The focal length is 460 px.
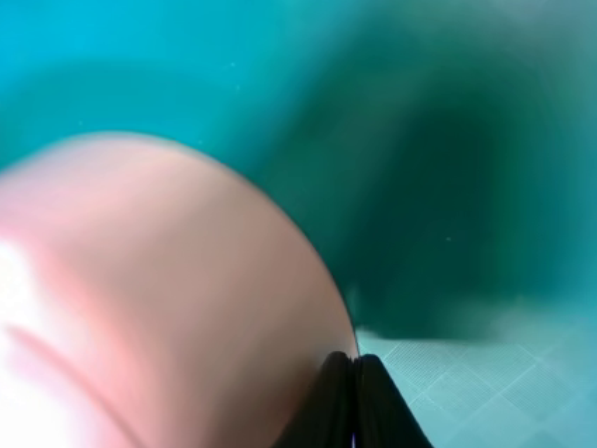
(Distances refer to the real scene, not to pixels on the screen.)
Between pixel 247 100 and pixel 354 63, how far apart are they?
0.083ft

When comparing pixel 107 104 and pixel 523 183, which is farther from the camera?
pixel 107 104

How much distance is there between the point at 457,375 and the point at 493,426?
0.052 feet

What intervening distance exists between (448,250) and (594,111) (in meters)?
0.040

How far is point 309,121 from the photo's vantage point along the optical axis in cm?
9.9

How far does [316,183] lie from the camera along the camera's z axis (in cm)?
10.2

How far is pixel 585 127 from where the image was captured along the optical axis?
3.20 inches

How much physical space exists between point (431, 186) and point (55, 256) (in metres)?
0.082

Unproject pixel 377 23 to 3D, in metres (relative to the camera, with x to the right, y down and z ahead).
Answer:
(0.016, -0.040, 0.089)

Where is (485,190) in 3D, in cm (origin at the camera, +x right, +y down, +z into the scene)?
(3.9, -0.7, 9.1)

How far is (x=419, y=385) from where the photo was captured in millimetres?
109

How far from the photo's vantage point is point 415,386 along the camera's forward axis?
109mm

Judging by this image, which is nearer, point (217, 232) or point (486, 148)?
point (486, 148)

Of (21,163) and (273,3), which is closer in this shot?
(273,3)

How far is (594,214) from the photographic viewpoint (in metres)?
0.085

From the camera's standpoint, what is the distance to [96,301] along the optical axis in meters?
0.100

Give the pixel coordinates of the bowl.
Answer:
(118, 284)

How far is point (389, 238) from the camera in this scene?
0.329 feet
